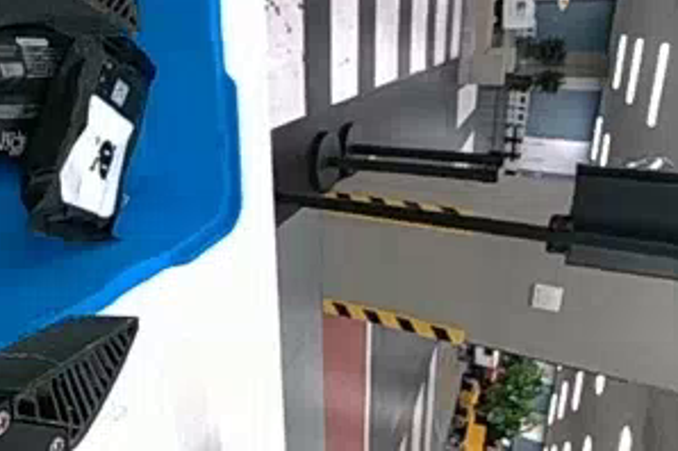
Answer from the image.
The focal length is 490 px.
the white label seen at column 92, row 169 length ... 6.6 cm.
